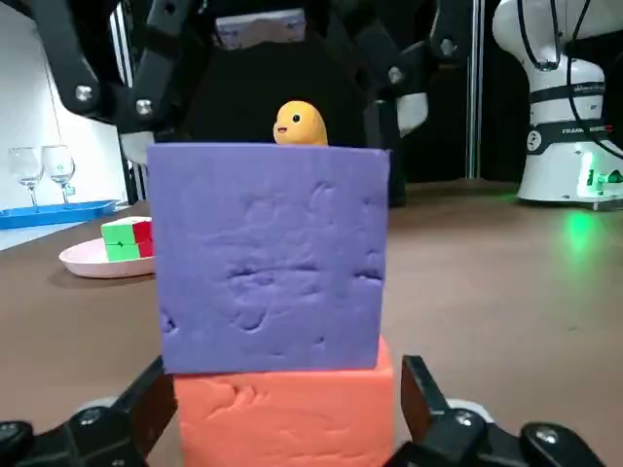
Determine the physical width of the purple block @ (269, 231). A rough figure will do.
That'd be about 6 cm.
Straight-line distance, the purple block @ (269, 231) to the orange block @ (284, 418)? A rough figure will do.
approx 6 cm
Which is the far one, the orange block @ (284, 418) or the yellow toy @ (299, 125)?
The yellow toy.
